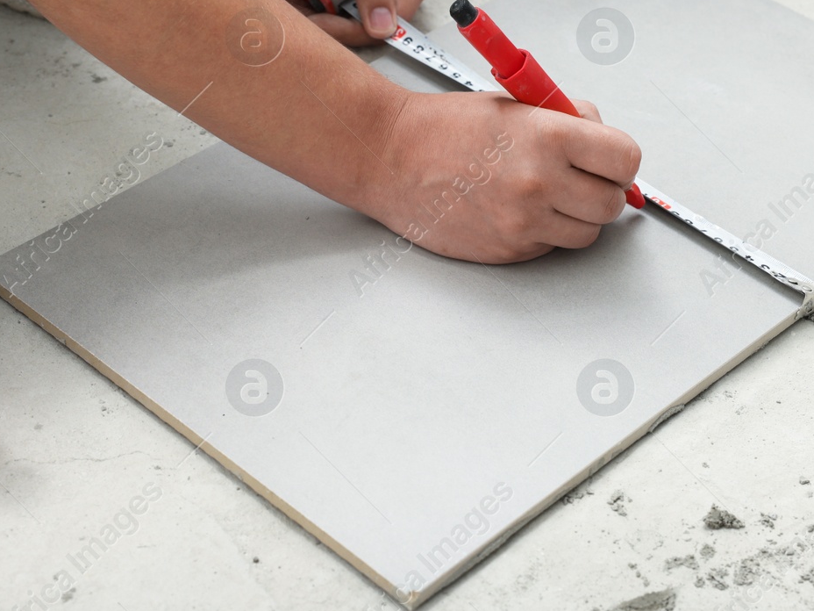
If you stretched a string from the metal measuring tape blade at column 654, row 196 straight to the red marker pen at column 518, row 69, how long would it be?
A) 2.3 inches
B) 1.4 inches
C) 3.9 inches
C) 3.9 inches
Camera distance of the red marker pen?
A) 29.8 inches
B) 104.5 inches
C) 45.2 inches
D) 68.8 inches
A) 29.8 inches
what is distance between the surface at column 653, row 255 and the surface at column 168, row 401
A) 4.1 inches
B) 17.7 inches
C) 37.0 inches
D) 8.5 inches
D) 8.5 inches
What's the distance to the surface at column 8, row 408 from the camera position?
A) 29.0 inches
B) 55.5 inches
A) 29.0 inches
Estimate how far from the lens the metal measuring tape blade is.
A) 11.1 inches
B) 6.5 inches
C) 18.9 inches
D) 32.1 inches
D) 32.1 inches
